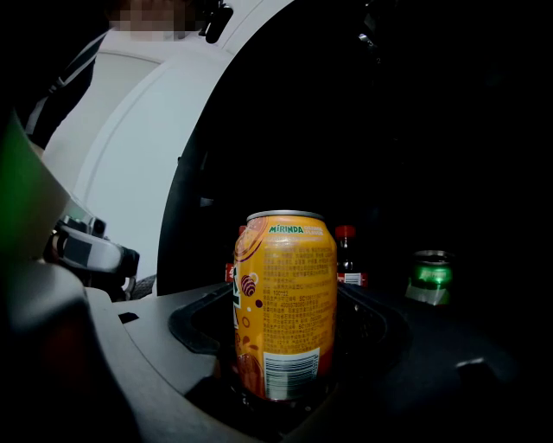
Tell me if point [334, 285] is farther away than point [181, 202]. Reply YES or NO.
NO
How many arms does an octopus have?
Eight arms
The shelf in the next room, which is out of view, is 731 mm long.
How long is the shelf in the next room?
The shelf in the next room is 731 mm long.
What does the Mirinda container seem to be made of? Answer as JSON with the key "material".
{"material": "metal"}
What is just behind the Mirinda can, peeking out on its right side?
A dark bottle with a red cap is just behind the Mirinda can.
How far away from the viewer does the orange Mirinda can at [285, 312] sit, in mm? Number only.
53
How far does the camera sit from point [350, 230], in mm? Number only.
164
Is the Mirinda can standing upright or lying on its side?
The Mirinda can is standing upright.
